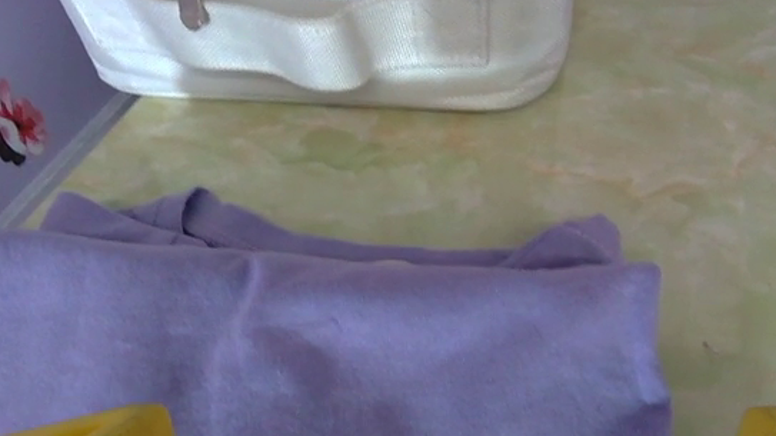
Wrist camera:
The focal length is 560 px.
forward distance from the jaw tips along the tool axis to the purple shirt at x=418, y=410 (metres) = 0.025
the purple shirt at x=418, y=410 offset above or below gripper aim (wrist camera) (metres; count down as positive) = +0.030
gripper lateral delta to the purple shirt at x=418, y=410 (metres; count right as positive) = -0.008
